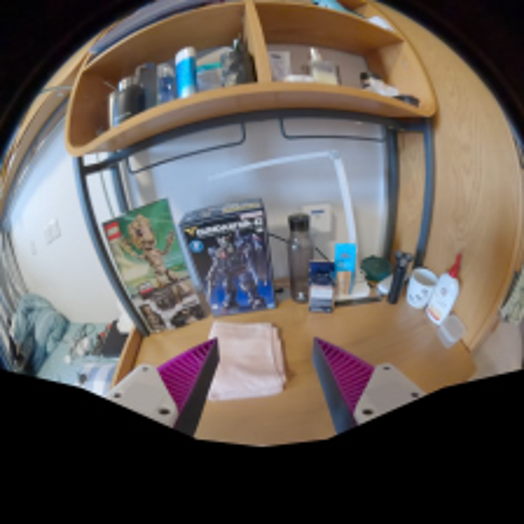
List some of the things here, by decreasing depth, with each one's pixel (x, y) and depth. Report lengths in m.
white desk lamp: [361, 288], 0.578 m
dark transparent water bottle: [300, 249], 0.520 m
blue model kit box: [228, 246], 0.472 m
black cylindrical flashlight: [403, 258], 0.447 m
white mug: [422, 284], 0.440 m
pink folded cloth: [251, 361], 0.403 m

